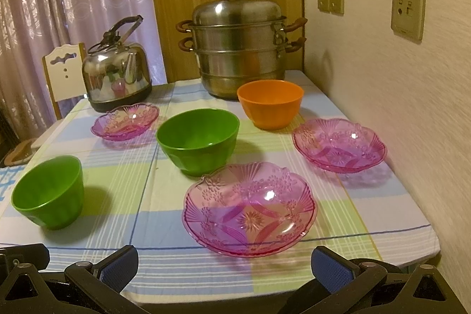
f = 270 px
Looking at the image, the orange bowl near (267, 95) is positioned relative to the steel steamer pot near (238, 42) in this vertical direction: down.
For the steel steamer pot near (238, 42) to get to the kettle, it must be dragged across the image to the left.
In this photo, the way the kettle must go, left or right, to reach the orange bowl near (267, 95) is right.
